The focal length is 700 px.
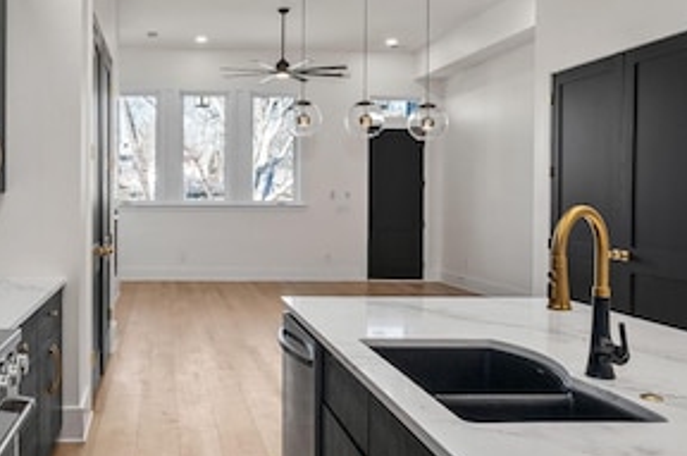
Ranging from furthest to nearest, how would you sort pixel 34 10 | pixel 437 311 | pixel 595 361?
1. pixel 34 10
2. pixel 437 311
3. pixel 595 361

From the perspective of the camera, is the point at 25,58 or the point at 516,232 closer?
the point at 25,58

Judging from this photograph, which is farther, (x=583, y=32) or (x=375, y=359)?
(x=583, y=32)

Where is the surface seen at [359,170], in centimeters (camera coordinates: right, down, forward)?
(14, -82, 1005)

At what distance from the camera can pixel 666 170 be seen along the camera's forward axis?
4833 mm

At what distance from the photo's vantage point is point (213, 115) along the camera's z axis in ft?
30.9

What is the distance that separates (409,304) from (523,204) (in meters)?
5.92

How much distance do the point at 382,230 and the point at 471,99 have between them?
6.99ft

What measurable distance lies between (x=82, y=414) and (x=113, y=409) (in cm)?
56

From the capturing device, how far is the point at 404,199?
10.4 meters

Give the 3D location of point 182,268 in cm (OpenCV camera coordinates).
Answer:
(-221, 55, 933)

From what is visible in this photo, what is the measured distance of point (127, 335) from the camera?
19.4ft

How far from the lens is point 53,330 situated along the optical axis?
9.95 ft

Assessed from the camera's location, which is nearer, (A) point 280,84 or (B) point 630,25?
(B) point 630,25

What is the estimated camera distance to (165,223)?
9.24m

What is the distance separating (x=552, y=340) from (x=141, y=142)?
783cm

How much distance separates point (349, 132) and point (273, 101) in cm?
113

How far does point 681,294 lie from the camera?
4.75 m

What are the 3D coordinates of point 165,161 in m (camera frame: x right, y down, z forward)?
(-2.42, -0.91, 9.19)

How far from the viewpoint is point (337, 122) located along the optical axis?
987 cm

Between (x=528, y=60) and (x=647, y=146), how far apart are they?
11.5 ft

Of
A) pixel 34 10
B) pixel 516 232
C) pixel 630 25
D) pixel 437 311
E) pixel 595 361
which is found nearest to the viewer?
pixel 595 361

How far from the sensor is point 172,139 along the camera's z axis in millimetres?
9202
